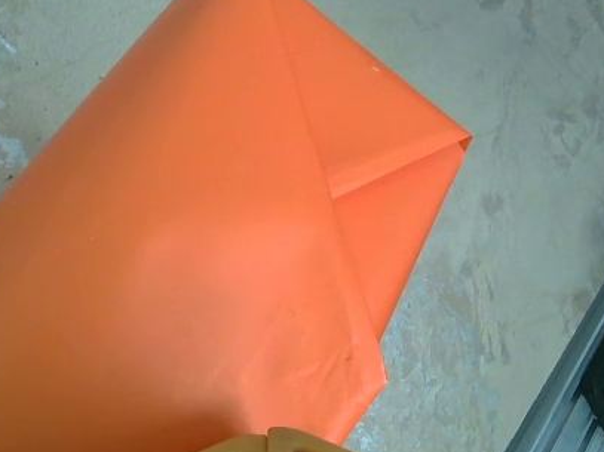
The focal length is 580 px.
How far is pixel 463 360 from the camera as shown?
1.172ft

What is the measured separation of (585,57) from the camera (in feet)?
1.702

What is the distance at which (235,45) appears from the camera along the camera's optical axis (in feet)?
0.341

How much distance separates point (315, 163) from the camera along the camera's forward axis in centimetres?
10.6

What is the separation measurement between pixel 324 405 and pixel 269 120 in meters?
0.051

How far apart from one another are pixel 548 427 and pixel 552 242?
132mm

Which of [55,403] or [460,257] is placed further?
[460,257]

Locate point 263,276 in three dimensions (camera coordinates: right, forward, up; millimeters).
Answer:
(-7, 97, -8)

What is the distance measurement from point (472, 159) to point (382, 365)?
31.6cm

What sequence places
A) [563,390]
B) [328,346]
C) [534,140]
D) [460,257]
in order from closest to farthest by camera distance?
[328,346] → [460,257] → [563,390] → [534,140]

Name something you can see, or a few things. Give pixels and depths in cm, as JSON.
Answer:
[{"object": "paper", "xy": [162, 280], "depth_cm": 8.7}]

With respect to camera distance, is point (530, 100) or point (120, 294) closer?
point (120, 294)

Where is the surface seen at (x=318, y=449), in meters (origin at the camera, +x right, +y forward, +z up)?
(0.002, 0.082, -0.032)

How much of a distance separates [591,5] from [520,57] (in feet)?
0.477

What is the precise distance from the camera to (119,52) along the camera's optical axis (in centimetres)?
25.7

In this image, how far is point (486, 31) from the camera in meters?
0.435

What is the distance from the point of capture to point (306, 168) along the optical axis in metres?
0.105

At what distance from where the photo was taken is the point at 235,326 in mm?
93
